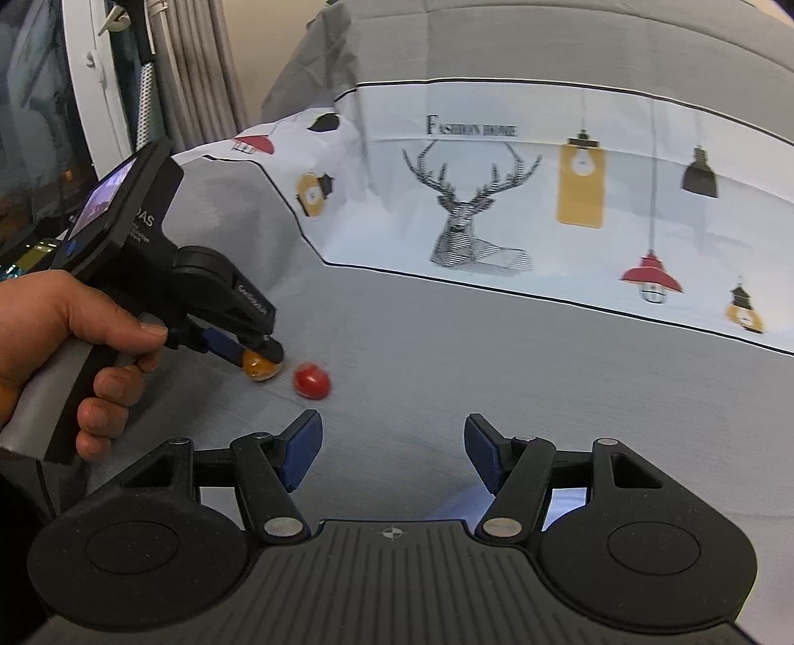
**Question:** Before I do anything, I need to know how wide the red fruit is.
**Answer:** 3.2 cm

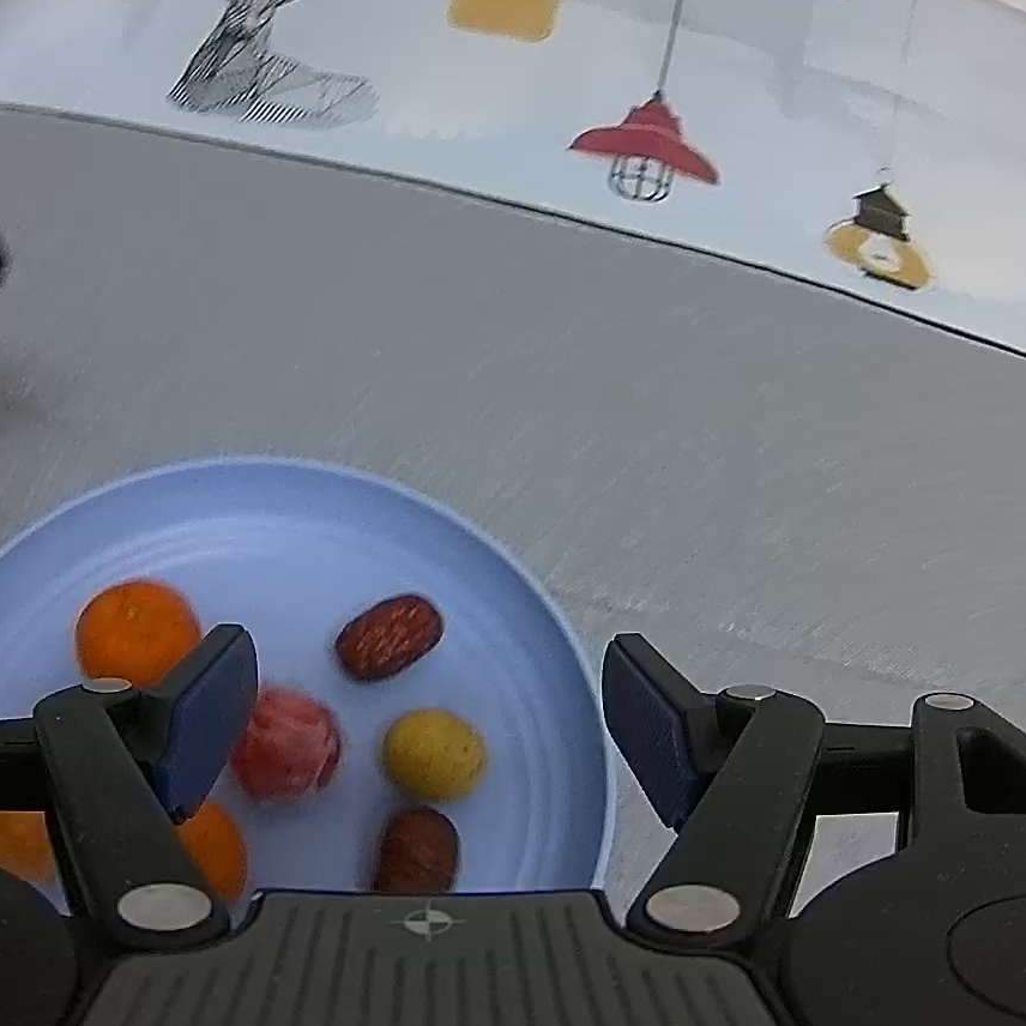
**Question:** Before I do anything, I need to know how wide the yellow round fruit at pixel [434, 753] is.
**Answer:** 2.9 cm

